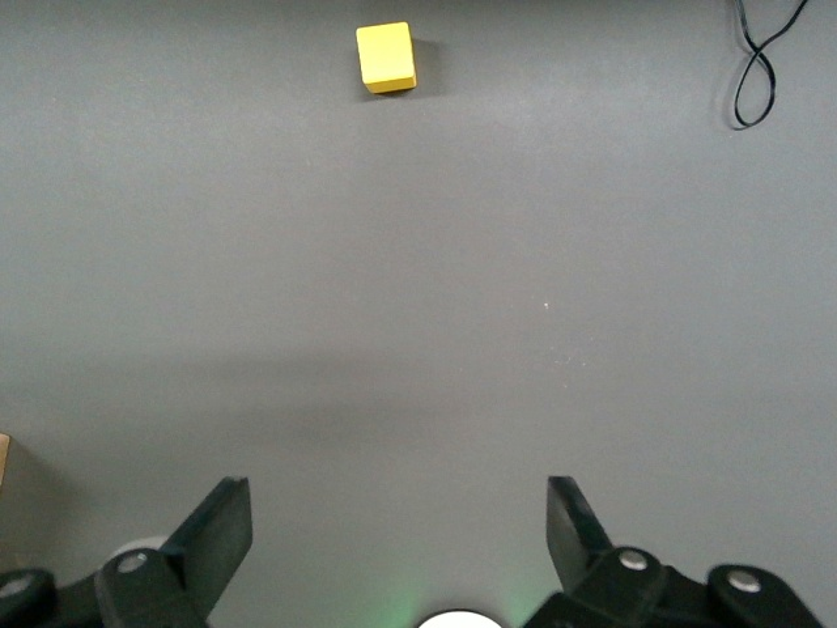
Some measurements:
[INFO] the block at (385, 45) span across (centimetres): 5.2
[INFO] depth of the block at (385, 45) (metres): 0.483
